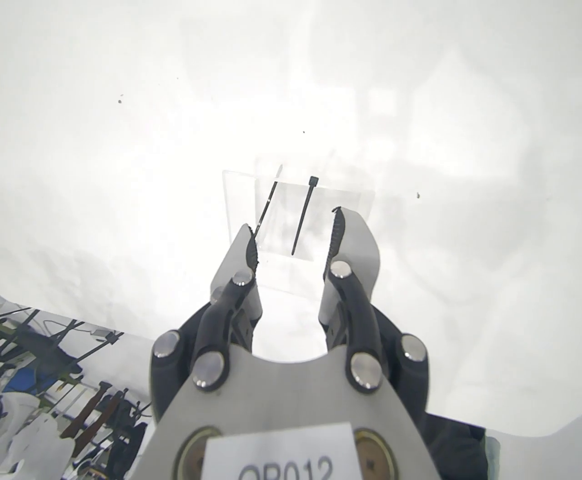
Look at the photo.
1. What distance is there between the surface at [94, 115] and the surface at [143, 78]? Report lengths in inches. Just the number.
2.7
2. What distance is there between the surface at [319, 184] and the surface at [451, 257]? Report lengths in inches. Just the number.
4.6
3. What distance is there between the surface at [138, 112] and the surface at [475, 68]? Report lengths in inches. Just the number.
9.2
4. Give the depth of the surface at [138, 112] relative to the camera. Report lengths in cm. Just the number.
16.6
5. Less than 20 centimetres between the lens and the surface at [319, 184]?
yes
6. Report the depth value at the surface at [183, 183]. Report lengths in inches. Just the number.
7.5
